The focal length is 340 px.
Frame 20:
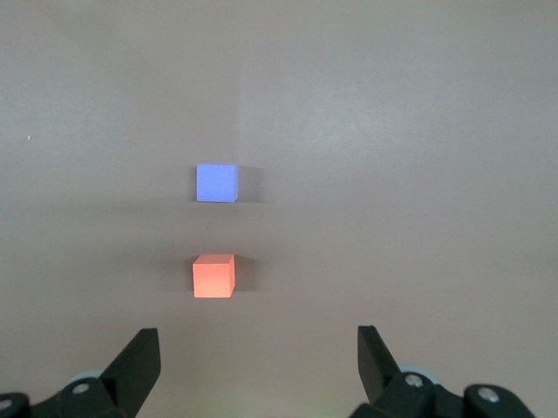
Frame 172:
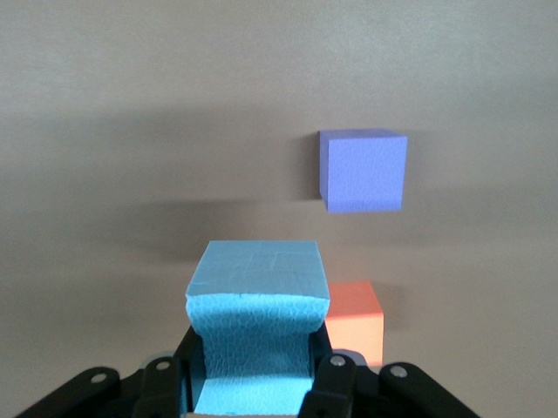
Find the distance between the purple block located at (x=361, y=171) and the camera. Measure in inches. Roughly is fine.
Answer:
10 inches.
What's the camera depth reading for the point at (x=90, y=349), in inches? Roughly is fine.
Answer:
16 inches.
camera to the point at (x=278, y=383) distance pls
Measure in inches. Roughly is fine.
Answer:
6 inches.
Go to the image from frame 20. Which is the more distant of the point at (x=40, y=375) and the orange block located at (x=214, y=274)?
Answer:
The point at (x=40, y=375).
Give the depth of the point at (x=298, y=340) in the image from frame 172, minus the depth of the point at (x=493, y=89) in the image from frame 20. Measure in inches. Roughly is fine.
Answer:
-17 inches.
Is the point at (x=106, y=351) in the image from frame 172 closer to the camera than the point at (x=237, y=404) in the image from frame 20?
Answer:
Yes.
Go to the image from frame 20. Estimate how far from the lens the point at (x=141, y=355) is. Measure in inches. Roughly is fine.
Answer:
5 inches.
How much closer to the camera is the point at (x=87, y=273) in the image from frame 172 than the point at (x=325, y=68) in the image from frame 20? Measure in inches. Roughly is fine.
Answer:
8 inches.
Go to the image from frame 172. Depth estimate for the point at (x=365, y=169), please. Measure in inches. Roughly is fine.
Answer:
10 inches.
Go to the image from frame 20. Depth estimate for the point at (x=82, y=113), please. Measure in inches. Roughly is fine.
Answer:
23 inches.
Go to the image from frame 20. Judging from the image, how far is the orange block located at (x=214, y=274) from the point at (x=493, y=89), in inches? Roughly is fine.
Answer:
23 inches.
